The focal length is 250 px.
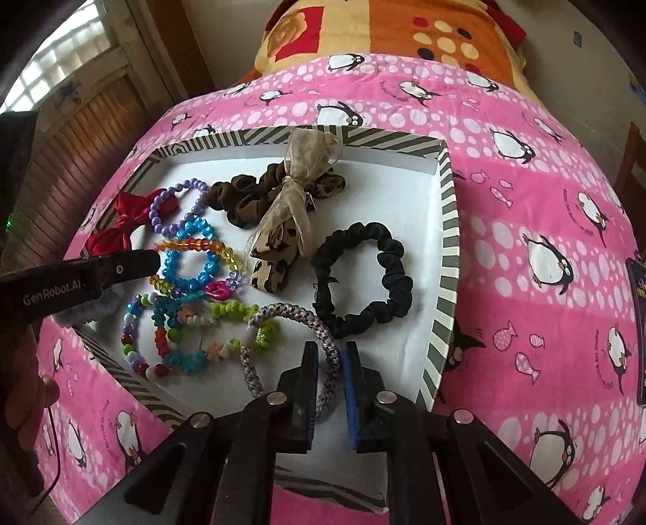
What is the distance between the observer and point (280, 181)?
165 millimetres

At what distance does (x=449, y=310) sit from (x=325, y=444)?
9.1 centimetres

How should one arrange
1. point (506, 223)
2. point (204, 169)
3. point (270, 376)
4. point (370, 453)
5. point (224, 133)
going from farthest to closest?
1. point (204, 169)
2. point (224, 133)
3. point (506, 223)
4. point (270, 376)
5. point (370, 453)

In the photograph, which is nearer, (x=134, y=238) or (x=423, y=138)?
(x=423, y=138)

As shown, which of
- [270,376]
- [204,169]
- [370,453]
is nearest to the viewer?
[370,453]

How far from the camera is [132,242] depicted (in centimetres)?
20.2

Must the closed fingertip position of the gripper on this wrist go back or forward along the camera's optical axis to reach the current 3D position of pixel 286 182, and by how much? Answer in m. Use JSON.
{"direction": "forward", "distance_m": 0.024}

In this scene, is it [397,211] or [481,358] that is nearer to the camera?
[481,358]

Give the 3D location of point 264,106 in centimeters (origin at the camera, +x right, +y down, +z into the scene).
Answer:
(-7.9, -23.5, 25.5)

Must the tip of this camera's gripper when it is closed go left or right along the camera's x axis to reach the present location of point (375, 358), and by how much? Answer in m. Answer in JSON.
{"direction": "right", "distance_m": 0.025}

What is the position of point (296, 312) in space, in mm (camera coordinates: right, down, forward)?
(-15, 13, 126)

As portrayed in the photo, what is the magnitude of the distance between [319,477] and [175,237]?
21.2 centimetres

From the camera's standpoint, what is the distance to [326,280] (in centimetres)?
13.5

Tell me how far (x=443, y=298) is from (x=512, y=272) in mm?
79

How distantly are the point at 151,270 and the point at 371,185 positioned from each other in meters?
0.174

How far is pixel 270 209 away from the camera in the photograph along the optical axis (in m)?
0.143

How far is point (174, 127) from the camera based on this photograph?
11.80 inches

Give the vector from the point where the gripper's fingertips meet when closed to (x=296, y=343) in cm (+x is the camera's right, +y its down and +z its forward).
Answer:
(-1.7, -0.5, 0.7)

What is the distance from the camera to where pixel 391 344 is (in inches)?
5.07

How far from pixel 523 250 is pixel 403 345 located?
0.398 ft

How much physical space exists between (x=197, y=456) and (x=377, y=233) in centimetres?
14.0

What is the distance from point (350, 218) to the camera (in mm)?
167

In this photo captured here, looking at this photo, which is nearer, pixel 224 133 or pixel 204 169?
pixel 224 133

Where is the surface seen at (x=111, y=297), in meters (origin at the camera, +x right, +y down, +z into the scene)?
(-0.188, 0.009, 0.159)

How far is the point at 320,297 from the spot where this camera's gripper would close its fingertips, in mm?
31

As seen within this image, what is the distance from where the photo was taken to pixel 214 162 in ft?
0.753

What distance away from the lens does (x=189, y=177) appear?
0.750ft
